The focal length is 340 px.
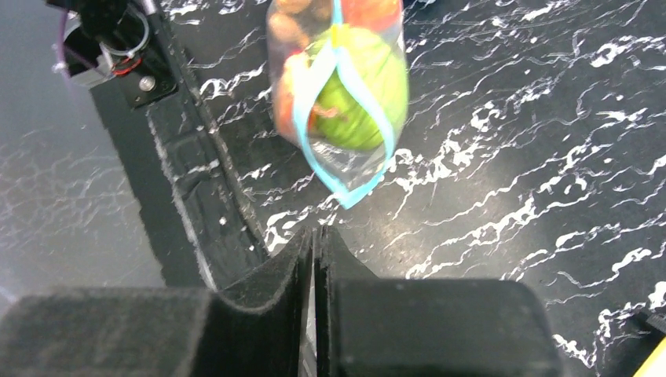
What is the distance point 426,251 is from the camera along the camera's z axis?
1.379 feet

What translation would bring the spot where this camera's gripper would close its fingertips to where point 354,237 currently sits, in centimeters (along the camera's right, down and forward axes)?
(3.5, 4.0, 27.6)

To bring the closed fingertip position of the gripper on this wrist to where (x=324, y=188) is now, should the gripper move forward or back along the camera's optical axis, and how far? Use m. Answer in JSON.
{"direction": "forward", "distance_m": 0.284}

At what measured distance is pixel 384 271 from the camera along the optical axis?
93 mm

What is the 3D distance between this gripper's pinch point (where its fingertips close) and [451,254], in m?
0.317

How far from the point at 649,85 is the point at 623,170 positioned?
0.419ft

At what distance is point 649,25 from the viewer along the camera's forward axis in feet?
1.527

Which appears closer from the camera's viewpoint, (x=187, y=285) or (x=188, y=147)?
(x=187, y=285)

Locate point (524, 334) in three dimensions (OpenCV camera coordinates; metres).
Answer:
(0.017, 0.013, 0.031)

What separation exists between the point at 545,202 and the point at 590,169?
7.7 centimetres

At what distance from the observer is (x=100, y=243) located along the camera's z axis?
42.7 cm

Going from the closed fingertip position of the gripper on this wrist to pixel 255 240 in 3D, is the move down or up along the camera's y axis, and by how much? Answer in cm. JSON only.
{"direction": "down", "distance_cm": 4.4}

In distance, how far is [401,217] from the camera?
42.7cm

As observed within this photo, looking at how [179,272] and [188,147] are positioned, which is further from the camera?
[188,147]

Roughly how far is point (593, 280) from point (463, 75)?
0.305m

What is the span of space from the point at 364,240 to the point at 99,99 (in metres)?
0.403

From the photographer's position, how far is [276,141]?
1.458 feet

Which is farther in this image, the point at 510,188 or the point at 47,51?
the point at 47,51

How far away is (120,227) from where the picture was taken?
43.0 centimetres

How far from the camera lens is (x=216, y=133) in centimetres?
44.8

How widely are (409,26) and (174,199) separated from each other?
391 mm

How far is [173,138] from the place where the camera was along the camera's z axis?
0.448m

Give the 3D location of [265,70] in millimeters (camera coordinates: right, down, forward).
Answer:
(-92, -165, 460)

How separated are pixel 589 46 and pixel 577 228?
25.3cm

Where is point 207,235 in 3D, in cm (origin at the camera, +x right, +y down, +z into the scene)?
(-15.8, 5.4, 42.7)
